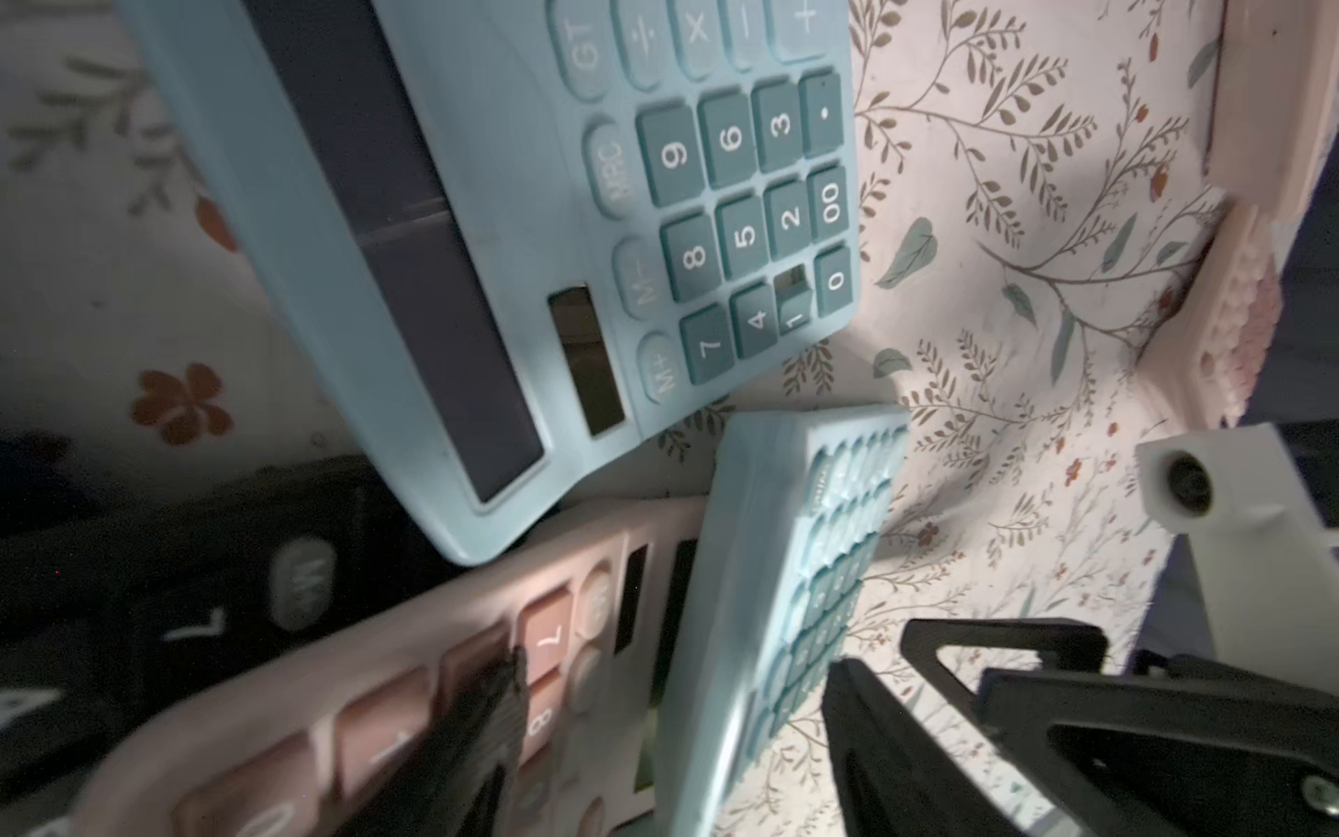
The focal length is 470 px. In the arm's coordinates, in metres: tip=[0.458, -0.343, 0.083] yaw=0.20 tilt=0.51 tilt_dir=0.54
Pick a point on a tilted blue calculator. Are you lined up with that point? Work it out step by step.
Tilted blue calculator: at (791, 581)
Spot straight below the gripper: (611, 591)
Error right in the image ≈ 0.042 m
Error up in the image ≈ 0.002 m
Image right, in the arm's axes = (cos(yaw), sin(yaw)) = (cos(0.20), sin(0.20)) = (0.980, 0.199)
Image up, in the arm's axes = (-sin(yaw), cos(yaw)) = (-0.199, 0.980)
Move = error right × image right + error up × image up = 0.042 × (0.980, 0.199) + 0.002 × (-0.199, 0.980) = (0.041, 0.010) m
Goal = tip + move = (0.458, -0.343) + (0.041, 0.010) = (0.499, -0.333) m
Distance to move = √(0.041² + 0.010²) = 0.042 m
Lined up (within 0.02 m)? 0.042 ≥ 0.02, so no
